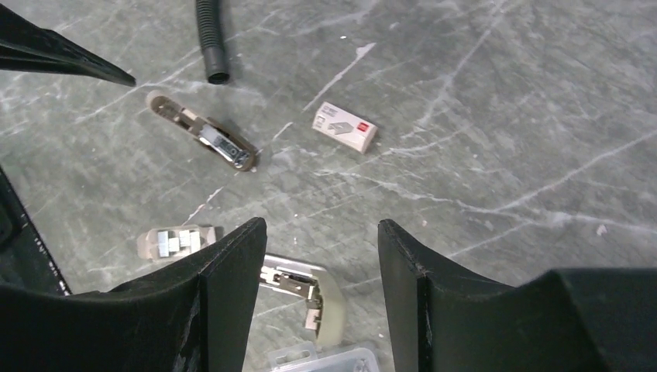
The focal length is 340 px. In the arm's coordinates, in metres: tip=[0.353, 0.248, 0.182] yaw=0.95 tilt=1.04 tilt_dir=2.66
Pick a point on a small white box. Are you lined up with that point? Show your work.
Small white box: pixel (349, 129)
Where the gripper would land if lowered vertically: (371, 231)
Gap right in the picture ≈ -0.016 m
Gap up in the picture ≈ 0.092 m
Picture right, in the arm's axes = (cos(yaw), sin(yaw)) = (cos(0.95), sin(0.95)) = (0.582, 0.813)
Picture up, in the arm's axes = (-sin(yaw), cos(yaw)) = (-0.813, 0.582)
Move = gap right * picture right + gap up * picture up = -0.016 * (0.582, 0.813) + 0.092 * (-0.813, 0.582) = (-0.084, 0.041) m
New position = tip + move = (0.353, 0.248) + (-0.084, 0.041) = (0.269, 0.289) m
Length of the move = sqrt((-0.084)^2 + 0.041^2) = 0.093 m
Lined up (within 0.02 m)? 0.093 >= 0.02, so no
